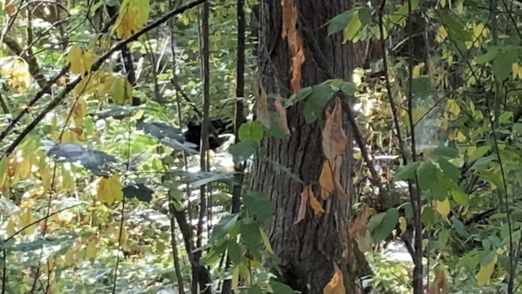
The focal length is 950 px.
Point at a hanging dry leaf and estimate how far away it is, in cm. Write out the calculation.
Location: (334, 134)
Opposite edges: (332, 160), (337, 98)
Size in pixels = sqrt((337 - 332)**2 + (160 - 98)**2) = 62 px
True size ~ 12.5 cm
Depth = focal length * true size / size in pixels = 950 * 12.5 / 62 = 191.5 cm
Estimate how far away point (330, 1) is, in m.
2.802
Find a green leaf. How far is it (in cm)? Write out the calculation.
Location: (317, 101)
Opposite edges: (306, 122), (327, 83)
Size in pixels = sqrt((327 - 306)**2 + (122 - 83)**2) = 44 px
True size ~ 9.0 cm
Depth = focal length * true size / size in pixels = 950 * 9.0 / 44 = 194.3 cm
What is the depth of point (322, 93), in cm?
191.4
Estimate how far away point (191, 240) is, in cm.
269.3
